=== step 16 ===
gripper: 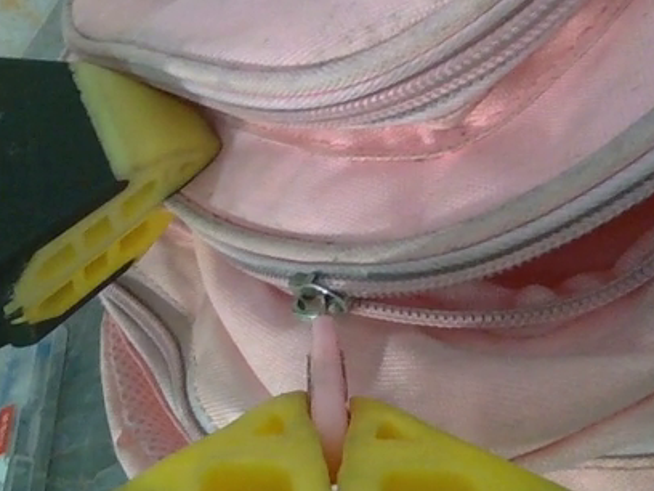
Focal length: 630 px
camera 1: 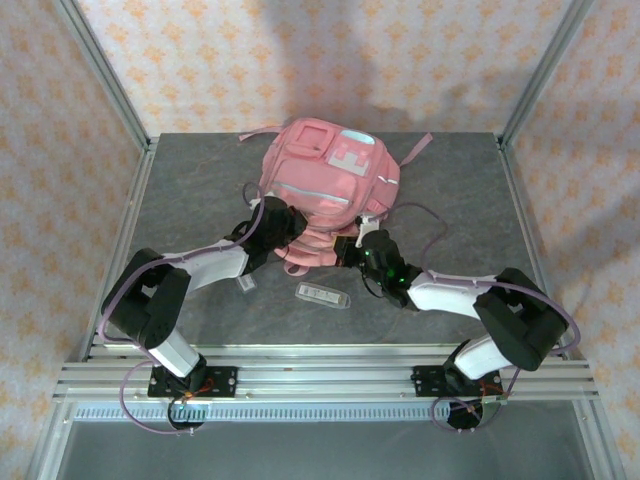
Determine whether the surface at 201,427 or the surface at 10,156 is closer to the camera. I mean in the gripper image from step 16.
surface at 10,156

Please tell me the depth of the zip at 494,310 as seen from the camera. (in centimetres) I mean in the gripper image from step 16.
12.2

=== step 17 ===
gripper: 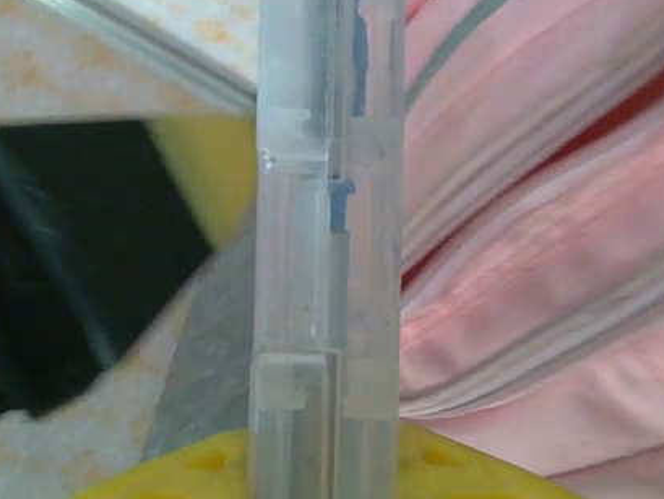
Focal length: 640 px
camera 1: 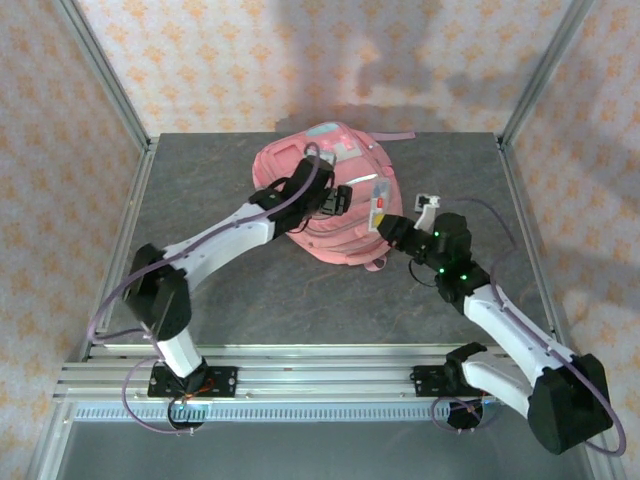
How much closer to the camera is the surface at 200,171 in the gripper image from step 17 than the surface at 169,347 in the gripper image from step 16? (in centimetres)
2.8

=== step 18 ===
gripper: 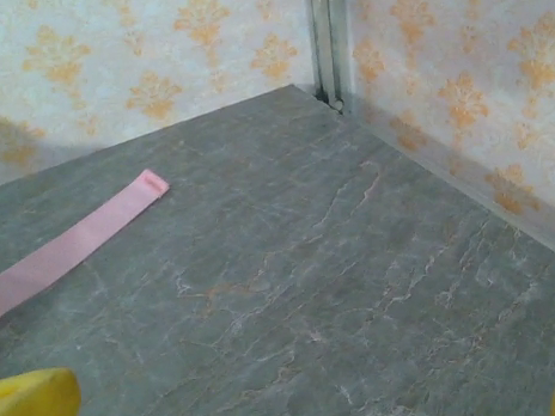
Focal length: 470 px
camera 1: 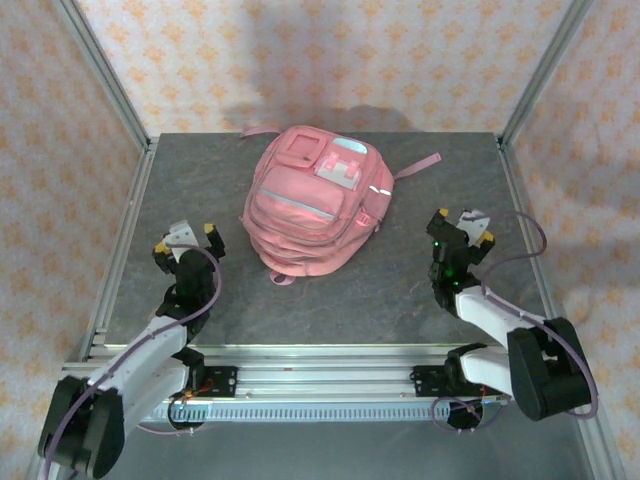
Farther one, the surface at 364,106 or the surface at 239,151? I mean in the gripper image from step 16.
surface at 239,151

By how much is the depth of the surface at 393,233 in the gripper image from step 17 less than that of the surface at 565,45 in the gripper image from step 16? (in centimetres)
2.4

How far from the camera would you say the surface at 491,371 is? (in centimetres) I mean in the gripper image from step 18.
23.9

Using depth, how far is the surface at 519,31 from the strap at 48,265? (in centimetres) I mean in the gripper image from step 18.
38.3

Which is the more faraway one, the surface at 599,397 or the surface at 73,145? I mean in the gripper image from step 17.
surface at 599,397

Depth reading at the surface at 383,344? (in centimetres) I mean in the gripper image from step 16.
12.6

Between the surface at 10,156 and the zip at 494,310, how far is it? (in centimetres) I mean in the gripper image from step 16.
10.6

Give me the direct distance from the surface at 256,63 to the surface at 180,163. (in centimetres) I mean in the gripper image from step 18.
16.2

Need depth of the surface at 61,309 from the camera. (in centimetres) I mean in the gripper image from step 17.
14.5

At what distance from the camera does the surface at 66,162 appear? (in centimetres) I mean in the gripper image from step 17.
13.6

